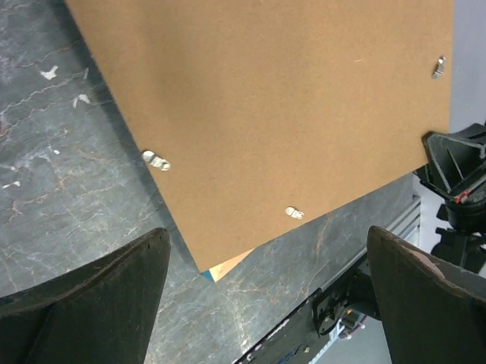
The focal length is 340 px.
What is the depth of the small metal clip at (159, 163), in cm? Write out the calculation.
Actual size ≈ 2.3 cm
Edges: (142, 153), (169, 169)
Size in pixels = √((169 - 142)² + (169 - 153)²) = 31 px
Distance from the camera = focal length · actual size / size in pixels = 340 · 2.3 / 31 = 25.2 cm
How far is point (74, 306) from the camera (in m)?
0.077
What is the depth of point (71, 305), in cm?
7.6
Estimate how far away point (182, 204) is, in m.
0.279
